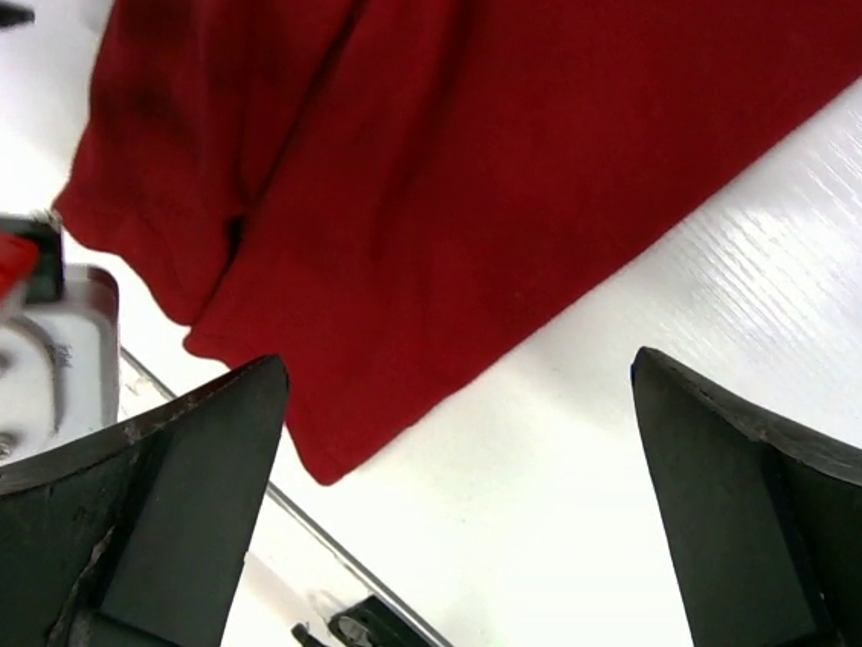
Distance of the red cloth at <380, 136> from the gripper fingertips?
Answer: 9.3 cm
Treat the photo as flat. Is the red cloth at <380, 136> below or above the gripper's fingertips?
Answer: above
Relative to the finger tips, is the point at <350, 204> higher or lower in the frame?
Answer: higher
